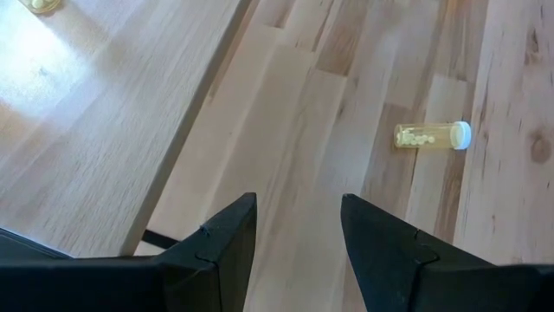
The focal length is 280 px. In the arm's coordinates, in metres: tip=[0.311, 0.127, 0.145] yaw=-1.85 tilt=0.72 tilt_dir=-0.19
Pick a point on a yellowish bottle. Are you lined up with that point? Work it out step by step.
Yellowish bottle: pixel (432, 135)
Where the gripper would land if lowered straight down: (305, 241)
Gap right in the picture ≈ 0.131 m
Gap up in the picture ≈ 0.100 m
Picture right, in the arm's axes = (cos(yaw), sin(yaw)) = (cos(-1.85), sin(-1.85)) = (-0.276, -0.961)
Picture up, in the arm's axes = (-sin(yaw), cos(yaw)) = (0.961, -0.276)
Move = gap right * picture right + gap up * picture up = 0.131 * (-0.276, -0.961) + 0.100 * (0.961, -0.276) = (0.060, -0.153) m
Goal = tip + move = (0.311, 0.127) + (0.060, -0.153) = (0.371, -0.026) m
Length of the move = sqrt(0.060^2 + (-0.153)^2) = 0.164 m
Lined up (within 0.02 m)? 0.164 >= 0.02, so no
